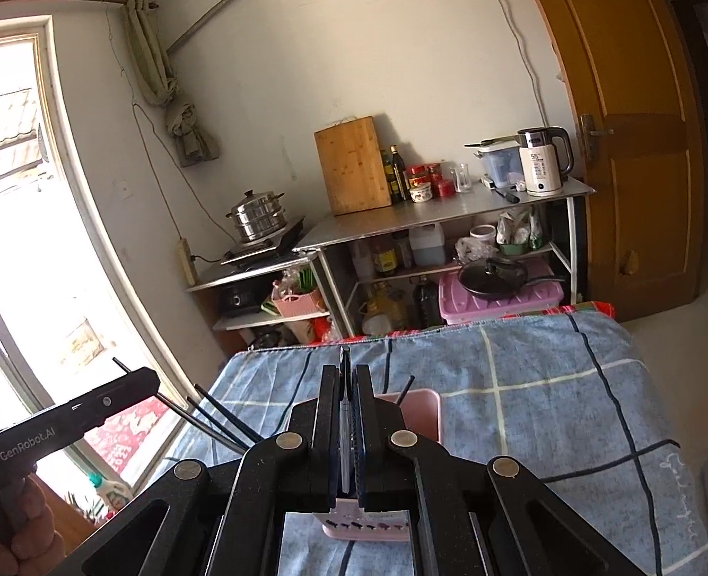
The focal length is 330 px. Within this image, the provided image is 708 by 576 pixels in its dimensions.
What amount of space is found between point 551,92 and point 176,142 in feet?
6.425

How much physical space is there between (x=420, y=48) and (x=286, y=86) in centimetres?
69.4

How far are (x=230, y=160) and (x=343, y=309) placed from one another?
1.060 m

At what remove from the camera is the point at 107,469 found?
926 mm

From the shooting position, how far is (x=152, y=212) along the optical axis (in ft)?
4.358

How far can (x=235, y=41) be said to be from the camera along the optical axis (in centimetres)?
130.8

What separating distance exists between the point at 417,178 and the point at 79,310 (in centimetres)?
383.2

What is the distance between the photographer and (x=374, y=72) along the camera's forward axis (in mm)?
1309

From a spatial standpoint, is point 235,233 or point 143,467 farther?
point 235,233

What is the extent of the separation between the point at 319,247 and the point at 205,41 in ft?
4.664

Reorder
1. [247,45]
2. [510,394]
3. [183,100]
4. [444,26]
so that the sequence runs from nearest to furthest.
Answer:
[510,394]
[444,26]
[247,45]
[183,100]

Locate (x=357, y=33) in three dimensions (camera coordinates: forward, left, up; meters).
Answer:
(1.218, -0.029, 1.223)

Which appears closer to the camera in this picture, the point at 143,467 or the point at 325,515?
the point at 325,515

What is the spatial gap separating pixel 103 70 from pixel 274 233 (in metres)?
1.275

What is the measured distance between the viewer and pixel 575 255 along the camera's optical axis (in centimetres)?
105.6

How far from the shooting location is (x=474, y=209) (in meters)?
1.109

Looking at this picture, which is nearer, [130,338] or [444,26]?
[444,26]

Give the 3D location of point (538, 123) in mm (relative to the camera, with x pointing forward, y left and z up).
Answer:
(1228, -880, 778)

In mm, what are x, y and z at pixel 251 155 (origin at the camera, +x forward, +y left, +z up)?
(1620, 553, 728)

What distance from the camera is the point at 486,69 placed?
1172 mm

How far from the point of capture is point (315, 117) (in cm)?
147.1

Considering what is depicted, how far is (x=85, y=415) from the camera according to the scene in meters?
0.111

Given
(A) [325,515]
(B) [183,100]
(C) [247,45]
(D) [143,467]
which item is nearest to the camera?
(A) [325,515]
